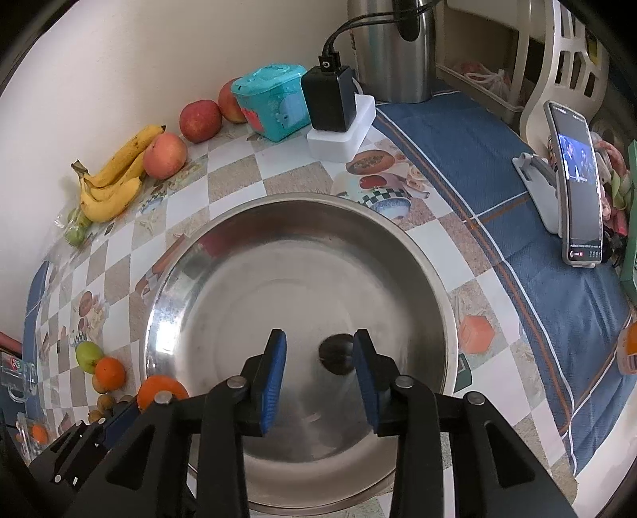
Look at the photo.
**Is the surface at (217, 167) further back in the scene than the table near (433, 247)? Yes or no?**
yes

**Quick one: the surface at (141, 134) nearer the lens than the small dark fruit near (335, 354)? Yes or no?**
no

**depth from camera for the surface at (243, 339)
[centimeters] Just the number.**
18.1

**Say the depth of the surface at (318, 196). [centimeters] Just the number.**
18.2

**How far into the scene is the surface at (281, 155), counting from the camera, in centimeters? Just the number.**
26.1

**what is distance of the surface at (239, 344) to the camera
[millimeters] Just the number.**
180

